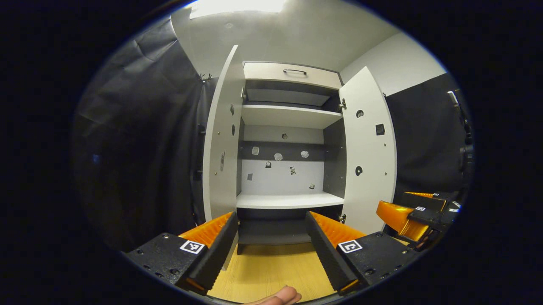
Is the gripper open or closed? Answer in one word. Open
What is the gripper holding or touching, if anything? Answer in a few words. Nothing
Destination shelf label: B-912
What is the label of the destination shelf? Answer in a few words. B-912
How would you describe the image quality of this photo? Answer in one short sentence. It is a fisheye view with dark, blacked-out edges and a fairly clear center.
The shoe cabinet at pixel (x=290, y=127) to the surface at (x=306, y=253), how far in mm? 812 mm
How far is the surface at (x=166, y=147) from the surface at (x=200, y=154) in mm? 299 mm
